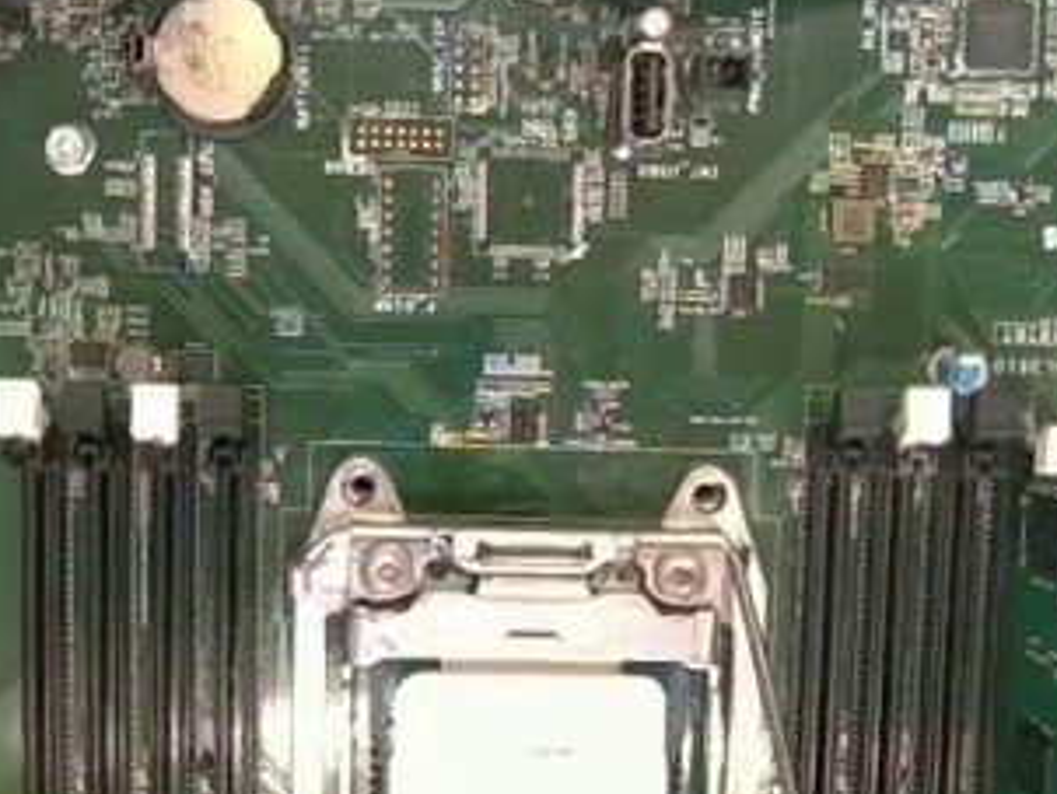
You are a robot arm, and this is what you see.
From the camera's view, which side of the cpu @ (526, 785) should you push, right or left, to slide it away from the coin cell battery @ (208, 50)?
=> left
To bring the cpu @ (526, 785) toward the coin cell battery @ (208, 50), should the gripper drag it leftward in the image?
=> yes
